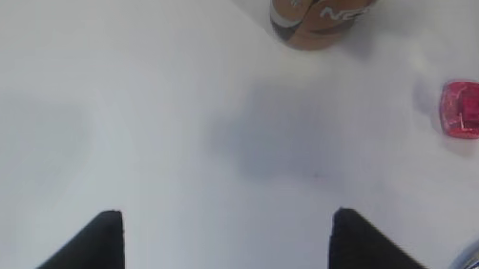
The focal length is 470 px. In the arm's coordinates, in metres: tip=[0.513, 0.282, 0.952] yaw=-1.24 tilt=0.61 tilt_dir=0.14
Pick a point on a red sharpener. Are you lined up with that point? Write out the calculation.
Red sharpener: pixel (473, 111)
Going straight down, the gripper lands at: (184, 236)
Gap right in the image ≈ 0.190 m
Gap up in the image ≈ 0.084 m
Image right, in the arm's axes = (cos(yaw), sin(yaw)) = (cos(-1.24), sin(-1.24)) = (0.325, -0.946)
Image up, in the arm's axes = (-sin(yaw), cos(yaw)) = (0.946, 0.325)
Move = gap right · image right + gap up · image up = 0.190 · (0.325, -0.946) + 0.084 · (0.946, 0.325) = (0.141, -0.152) m
Goal = tip + move = (0.513, 0.282) + (0.141, -0.152) = (0.654, 0.130) m
Length of the move = √(0.141² + (-0.152)²) = 0.207 m
Lined up (within 0.02 m)? 0.207 ≥ 0.02, so no
